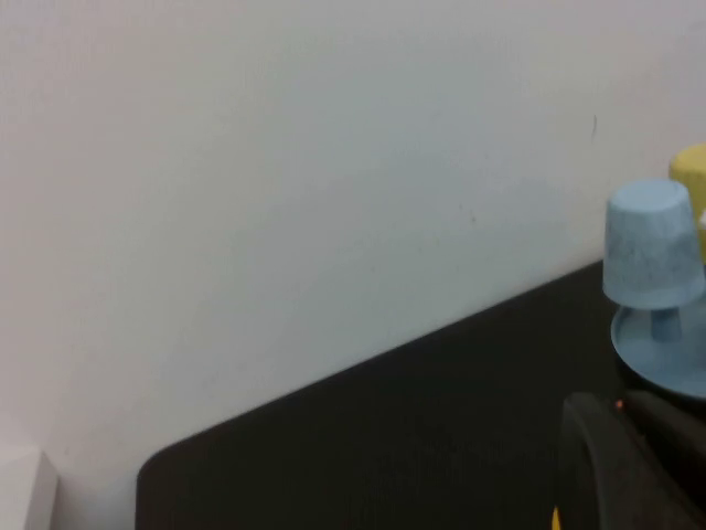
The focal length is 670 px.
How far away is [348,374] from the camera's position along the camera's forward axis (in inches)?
28.60

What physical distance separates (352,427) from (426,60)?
0.35 meters

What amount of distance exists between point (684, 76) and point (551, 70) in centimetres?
16.8

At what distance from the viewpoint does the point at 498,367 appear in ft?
2.17

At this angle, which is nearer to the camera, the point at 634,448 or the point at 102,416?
the point at 634,448

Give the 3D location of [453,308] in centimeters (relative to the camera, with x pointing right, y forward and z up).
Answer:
(10.9, 74.5, -4.2)

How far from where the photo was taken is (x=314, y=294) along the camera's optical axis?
0.68 metres

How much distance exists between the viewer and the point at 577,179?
2.390 ft

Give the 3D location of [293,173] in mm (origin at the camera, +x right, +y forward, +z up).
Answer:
(-57, 621, 90)

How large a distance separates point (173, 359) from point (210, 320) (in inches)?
2.08

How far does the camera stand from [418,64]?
0.62 m

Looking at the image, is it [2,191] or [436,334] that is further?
[436,334]

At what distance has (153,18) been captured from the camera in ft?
1.75

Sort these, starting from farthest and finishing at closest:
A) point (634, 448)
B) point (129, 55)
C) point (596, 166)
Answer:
point (596, 166) > point (129, 55) > point (634, 448)

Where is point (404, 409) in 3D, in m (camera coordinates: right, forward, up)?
(0.047, 0.645, -0.133)

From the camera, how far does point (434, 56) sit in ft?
2.03

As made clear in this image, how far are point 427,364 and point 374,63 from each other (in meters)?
0.30

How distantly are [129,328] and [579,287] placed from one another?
47.6cm

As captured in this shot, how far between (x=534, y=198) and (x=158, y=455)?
477 mm

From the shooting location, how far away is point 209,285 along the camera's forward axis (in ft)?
2.09

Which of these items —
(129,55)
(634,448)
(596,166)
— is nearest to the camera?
(634,448)

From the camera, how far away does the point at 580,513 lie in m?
0.10
